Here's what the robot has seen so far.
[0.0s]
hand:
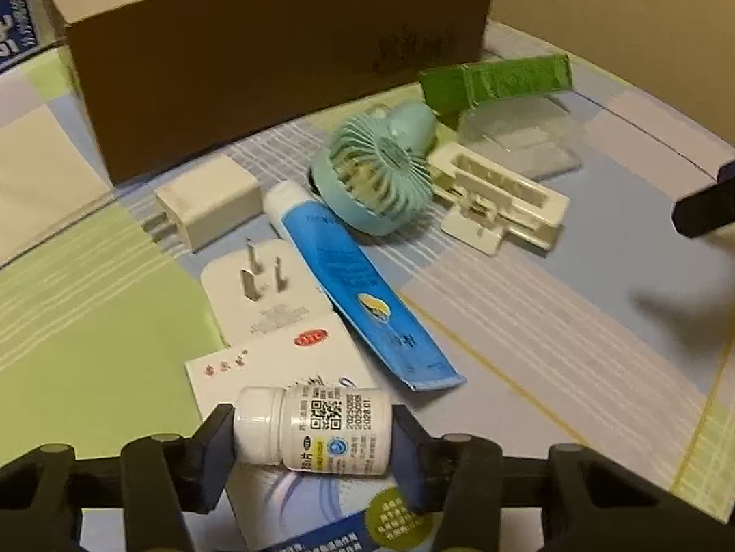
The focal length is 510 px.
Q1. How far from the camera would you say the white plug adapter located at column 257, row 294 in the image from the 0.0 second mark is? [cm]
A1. 22.4

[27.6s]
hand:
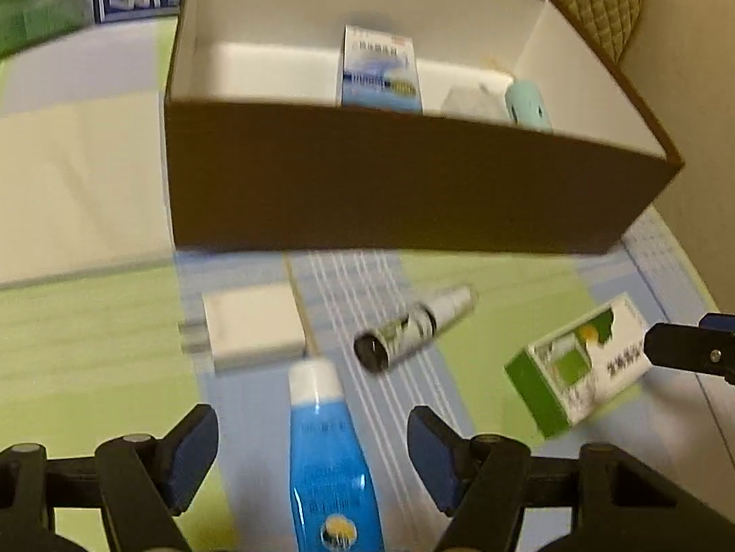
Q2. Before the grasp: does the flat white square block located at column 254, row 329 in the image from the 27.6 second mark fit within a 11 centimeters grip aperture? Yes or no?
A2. yes

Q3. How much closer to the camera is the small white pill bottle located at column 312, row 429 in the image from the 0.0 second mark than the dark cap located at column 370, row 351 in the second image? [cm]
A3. 14.4

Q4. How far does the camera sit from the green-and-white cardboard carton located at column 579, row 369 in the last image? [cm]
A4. 27.9

